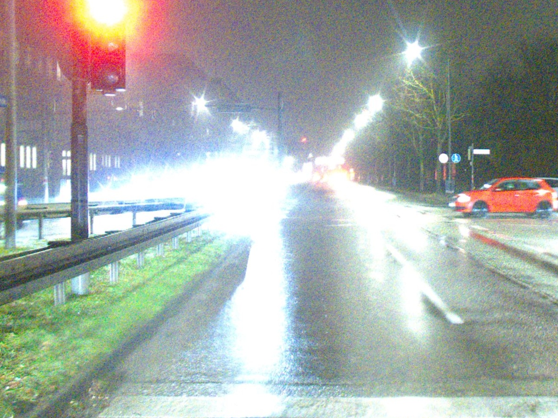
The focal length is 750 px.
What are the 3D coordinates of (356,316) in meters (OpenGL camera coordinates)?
(0.89, -1.18, -8.63)

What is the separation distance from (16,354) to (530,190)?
79.6 ft

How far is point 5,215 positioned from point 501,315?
1031 centimetres

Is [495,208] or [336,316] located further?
[495,208]

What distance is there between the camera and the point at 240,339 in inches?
298

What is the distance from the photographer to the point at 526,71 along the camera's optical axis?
6747 cm

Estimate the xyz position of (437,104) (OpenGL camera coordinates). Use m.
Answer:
(12.24, 7.71, -57.18)

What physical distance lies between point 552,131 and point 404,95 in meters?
15.4

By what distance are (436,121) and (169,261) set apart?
49.2m

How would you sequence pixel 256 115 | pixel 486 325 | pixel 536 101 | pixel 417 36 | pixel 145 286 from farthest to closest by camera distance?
1. pixel 536 101
2. pixel 417 36
3. pixel 256 115
4. pixel 145 286
5. pixel 486 325

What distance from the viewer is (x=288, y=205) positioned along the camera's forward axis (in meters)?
42.3

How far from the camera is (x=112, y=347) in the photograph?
6406 millimetres

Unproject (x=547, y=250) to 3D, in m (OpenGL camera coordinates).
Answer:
(5.74, -0.85, -15.69)

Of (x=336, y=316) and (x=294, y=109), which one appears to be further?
(x=294, y=109)

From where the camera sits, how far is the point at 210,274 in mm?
11141

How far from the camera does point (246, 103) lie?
150 ft

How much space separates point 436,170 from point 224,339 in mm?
46396

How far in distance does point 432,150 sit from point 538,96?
19626mm

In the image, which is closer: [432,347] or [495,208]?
[432,347]

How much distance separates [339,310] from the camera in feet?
29.4

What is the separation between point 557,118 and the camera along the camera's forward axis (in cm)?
6226

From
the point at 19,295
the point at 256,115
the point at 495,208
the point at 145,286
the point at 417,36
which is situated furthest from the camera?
the point at 417,36

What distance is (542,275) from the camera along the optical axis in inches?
473
